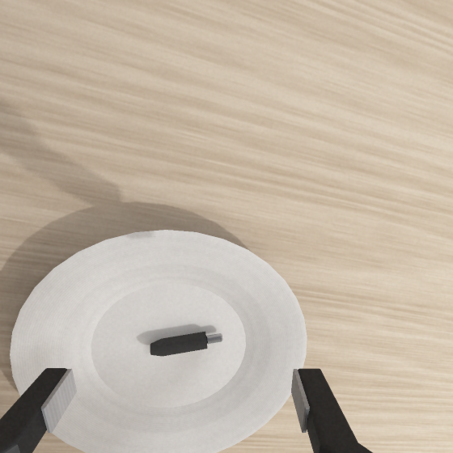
Where's the spot at <218, 149> relative to you, gripper frame, all three ways, in inches? Answer in a sentence. Answer: The three-part move needed to put the fingertips on the spot at <218, 149> is 0.5 inches right, 3.4 inches up and 3.0 inches forward.
Does the end effector need a leftward or rightward shift to align with the plate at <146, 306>? Answer in a sentence. Answer: In this image, the plate sits on the gripper's left.
To get the tool pointing straight at the spot at <23, 138>, which way do I go and by how much, in inches? Answer in a sentence. Answer: Aligning the claw with the spot at <23, 138> in the gripper's frame takes 3.5 inches left and 3.6 inches up.
